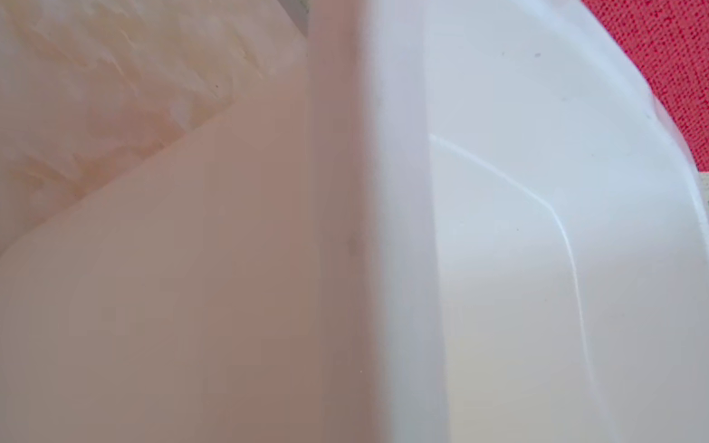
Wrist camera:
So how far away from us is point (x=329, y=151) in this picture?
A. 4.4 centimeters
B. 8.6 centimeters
B
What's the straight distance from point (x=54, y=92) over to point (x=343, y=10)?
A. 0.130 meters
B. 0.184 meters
B
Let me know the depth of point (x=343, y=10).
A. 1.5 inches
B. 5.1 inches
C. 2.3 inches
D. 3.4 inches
D
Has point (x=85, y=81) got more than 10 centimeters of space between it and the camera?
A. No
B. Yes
B
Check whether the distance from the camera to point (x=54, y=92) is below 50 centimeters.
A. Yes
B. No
A
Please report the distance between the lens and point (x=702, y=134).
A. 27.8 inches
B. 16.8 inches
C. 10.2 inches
B
